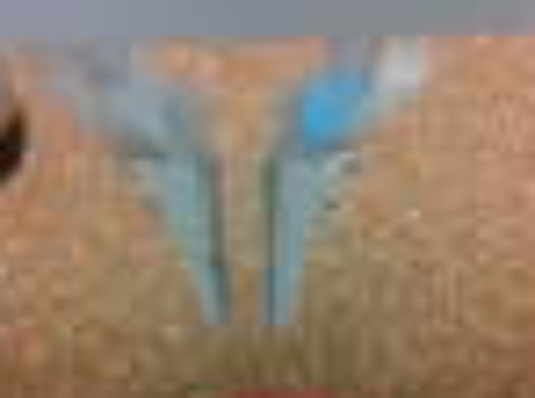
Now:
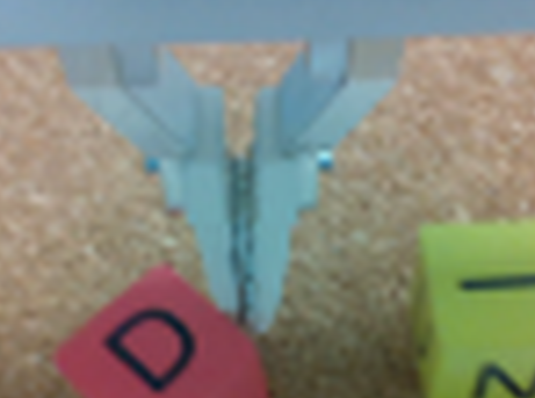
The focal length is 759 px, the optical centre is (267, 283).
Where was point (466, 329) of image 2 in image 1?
out of view
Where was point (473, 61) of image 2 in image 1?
out of view
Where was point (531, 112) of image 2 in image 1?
out of view
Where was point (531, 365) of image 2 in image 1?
out of view
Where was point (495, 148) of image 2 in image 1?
out of view
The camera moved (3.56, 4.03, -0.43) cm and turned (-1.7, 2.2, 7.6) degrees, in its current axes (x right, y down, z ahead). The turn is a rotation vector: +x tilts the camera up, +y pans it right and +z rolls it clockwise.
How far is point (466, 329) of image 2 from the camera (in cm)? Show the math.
Match in image 1: out of view, so can't triangulate
Estimated depth ≈ 17.3 cm
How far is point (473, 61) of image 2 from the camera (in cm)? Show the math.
Match in image 1: out of view, so can't triangulate
Estimated depth ≈ 26.6 cm
